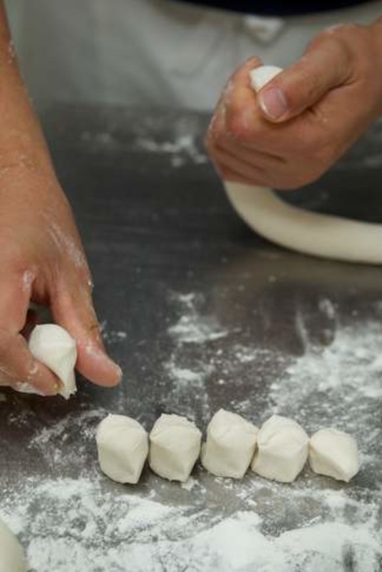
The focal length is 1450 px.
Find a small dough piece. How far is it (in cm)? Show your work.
Pixel: (56, 354)
Edges: (42, 324), (74, 392)
Span in the image = sqrt((74 - 42)**2 + (392 - 324)**2) = 75 px
Real span ~ 3.8 cm
Depth = focal length * real span / span in the image = 1450 * 3.8 / 75 = 73.5 cm
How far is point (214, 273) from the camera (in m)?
0.896
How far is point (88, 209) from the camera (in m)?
0.954
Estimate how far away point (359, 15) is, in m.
1.006
